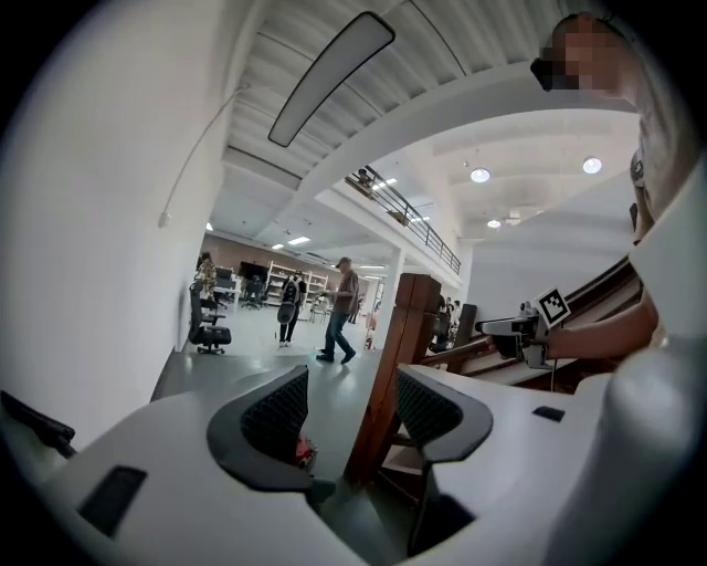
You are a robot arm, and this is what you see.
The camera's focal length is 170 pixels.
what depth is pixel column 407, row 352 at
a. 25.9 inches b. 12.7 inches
a. 25.9 inches
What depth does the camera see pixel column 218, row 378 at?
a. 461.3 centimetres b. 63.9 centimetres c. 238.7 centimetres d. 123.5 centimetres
d. 123.5 centimetres
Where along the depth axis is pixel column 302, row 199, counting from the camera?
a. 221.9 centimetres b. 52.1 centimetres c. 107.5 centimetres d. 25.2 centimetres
a. 221.9 centimetres
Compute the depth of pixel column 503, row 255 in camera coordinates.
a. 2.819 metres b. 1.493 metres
b. 1.493 metres
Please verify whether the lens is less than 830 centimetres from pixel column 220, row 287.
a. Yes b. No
a. Yes
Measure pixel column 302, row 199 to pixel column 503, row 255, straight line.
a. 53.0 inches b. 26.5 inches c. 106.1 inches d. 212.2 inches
c. 106.1 inches
